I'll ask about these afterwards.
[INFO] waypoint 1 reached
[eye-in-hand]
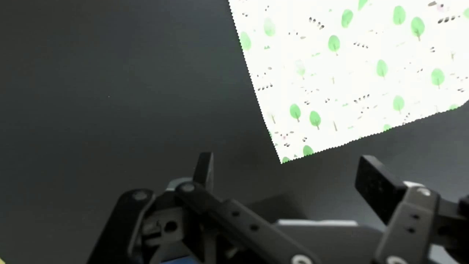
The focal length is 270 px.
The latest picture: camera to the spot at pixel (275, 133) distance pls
roughly 12.5 in
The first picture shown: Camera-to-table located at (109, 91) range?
roughly 12.2 in
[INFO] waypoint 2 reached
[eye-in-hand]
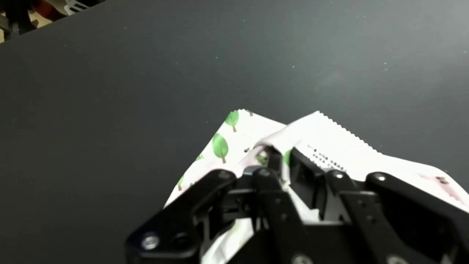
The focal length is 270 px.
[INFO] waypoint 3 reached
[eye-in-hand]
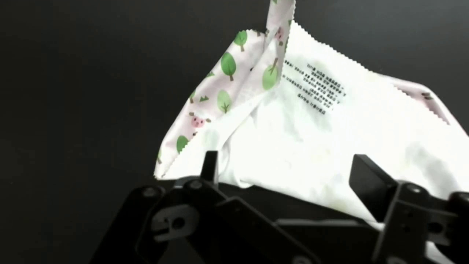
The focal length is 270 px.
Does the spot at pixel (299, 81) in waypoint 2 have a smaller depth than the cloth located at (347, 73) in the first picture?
yes
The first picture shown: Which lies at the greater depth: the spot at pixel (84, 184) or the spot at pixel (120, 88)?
the spot at pixel (84, 184)
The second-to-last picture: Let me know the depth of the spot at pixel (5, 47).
roughly 10.7 in
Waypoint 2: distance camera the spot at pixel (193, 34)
roughly 9.4 in
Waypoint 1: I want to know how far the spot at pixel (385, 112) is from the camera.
roughly 11.7 in
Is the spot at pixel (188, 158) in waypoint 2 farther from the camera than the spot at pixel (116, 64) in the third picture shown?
no
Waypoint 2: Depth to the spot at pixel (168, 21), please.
roughly 9.6 in
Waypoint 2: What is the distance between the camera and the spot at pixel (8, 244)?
roughly 9.2 in
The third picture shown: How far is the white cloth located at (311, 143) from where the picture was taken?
roughly 8.5 in
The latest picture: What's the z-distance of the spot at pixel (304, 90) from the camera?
roughly 8.4 in
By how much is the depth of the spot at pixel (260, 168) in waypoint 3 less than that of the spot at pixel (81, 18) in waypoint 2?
1.5 in
